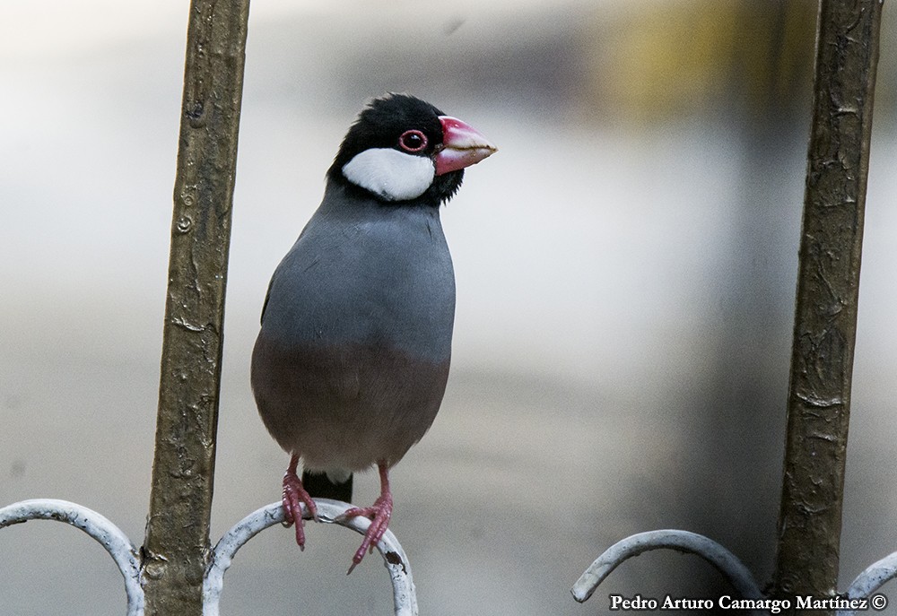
Give me the depth of the curved metal scroll at [667, 542]. Answer in mm.
Answer: 331 millimetres
The spot at [889, 395] is how far from the camera in mm?
Answer: 384 millimetres
What's the distance to the spot at [649, 10] from the camera position in mm?
Answer: 378 millimetres
Relative to the spot at [201, 228], how far back does the spot at [775, 184] sit in mm?
Answer: 70 millimetres
Determine the distance from the curved metal scroll at [667, 542] to the spot at [889, 395]. Answer in mm.
Answer: 96 millimetres
